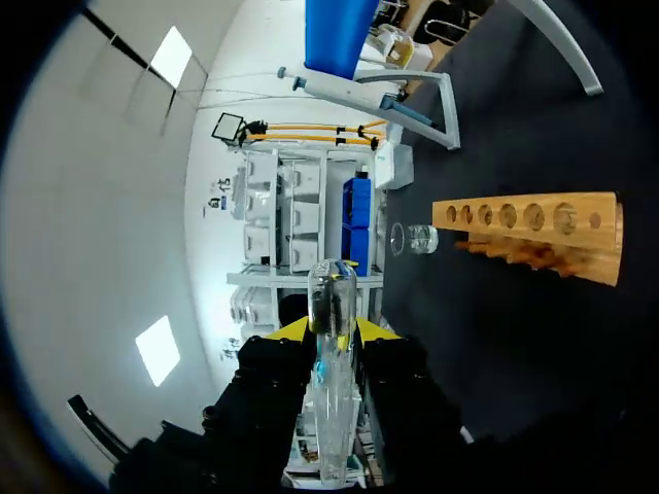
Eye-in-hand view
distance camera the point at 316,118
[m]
Approx. 2.216m.
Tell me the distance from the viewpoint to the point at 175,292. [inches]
Approx. 78.4in.
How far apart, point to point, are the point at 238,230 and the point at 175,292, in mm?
Approx. 1102mm.
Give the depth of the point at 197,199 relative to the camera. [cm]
Approx. 220.6cm.
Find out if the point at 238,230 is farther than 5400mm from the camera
No.
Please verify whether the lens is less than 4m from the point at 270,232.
Yes.
